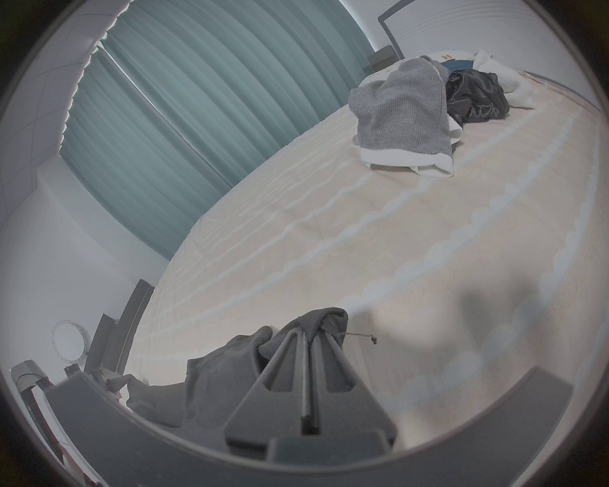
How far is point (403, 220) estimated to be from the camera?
146 mm

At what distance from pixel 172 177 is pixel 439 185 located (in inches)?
77.90

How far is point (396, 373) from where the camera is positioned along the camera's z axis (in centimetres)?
7.9

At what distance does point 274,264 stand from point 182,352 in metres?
0.254

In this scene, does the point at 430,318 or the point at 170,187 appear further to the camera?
the point at 170,187

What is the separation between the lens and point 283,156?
731mm

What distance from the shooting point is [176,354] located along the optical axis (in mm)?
236

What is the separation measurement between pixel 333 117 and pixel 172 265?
49.48 inches

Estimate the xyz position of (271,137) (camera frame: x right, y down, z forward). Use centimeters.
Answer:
(-27.5, -87.6, 120.3)

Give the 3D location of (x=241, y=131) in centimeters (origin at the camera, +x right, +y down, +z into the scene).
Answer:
(-51.8, -92.3, 114.9)

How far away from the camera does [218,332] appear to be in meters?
0.206

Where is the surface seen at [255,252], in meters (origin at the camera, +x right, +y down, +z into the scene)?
(-0.086, 0.015, 0.280)

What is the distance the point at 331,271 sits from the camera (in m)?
0.162

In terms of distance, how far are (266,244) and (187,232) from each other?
2.032 meters

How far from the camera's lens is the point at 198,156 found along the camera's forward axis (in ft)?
4.026

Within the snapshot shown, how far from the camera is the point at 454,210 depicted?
11.7 centimetres

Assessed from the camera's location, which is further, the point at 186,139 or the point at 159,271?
the point at 159,271

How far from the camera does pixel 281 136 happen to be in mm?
1210

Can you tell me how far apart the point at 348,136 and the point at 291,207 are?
276 mm

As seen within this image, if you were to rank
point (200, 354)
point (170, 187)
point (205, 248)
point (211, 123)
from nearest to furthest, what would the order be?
1. point (200, 354)
2. point (205, 248)
3. point (211, 123)
4. point (170, 187)

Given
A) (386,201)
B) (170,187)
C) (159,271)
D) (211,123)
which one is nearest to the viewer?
(386,201)

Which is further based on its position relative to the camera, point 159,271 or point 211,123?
point 159,271

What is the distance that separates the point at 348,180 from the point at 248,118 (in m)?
1.335
